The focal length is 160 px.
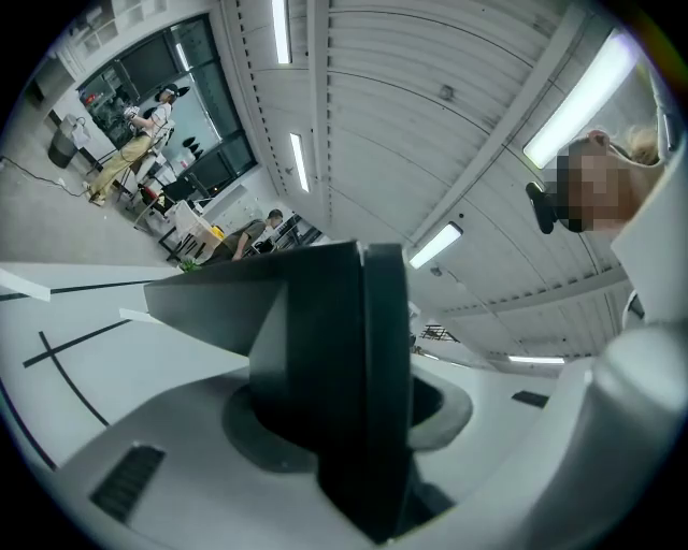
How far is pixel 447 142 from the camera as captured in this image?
1103 millimetres

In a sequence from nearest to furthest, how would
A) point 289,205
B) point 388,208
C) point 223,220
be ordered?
1. point 388,208
2. point 223,220
3. point 289,205

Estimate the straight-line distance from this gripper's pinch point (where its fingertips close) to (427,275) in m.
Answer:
3.217

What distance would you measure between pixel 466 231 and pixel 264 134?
13.166 feet

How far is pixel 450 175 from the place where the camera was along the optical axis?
1341 millimetres

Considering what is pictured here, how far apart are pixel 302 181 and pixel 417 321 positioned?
380.0 cm

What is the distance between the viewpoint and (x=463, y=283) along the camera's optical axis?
2.352 metres

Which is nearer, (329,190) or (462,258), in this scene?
(462,258)

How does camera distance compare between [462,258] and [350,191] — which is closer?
[462,258]

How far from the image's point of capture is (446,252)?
2.176 meters

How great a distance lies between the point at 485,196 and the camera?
1226 mm

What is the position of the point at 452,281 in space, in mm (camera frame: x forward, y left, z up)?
(2547, -1890, -134)

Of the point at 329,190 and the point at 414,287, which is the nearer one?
the point at 329,190

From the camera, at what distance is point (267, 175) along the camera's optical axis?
3.420 meters

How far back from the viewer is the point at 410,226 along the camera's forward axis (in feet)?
7.599

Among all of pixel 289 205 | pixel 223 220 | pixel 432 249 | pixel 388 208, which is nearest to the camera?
pixel 432 249

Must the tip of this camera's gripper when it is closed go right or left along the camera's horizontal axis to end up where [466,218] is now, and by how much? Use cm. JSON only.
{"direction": "right", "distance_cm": 140.5}

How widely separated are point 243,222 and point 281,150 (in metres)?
1.780

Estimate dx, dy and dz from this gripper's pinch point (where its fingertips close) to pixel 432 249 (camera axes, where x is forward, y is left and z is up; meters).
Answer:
(1.807, -1.123, 0.368)

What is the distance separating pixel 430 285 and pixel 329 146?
120.85 inches

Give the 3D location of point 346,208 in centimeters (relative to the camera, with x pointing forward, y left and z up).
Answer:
(308.1, -5.3, 129.5)

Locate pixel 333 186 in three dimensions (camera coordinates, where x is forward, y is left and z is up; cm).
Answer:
(276.5, 18.7, 161.6)

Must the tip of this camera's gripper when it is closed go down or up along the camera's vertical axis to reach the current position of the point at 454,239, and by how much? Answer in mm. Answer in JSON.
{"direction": "up", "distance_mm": 438}

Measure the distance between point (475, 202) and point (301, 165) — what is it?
245.1cm

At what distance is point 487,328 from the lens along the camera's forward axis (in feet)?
8.610

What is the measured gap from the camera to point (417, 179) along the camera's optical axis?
1.650 m

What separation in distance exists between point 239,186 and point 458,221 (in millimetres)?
4075
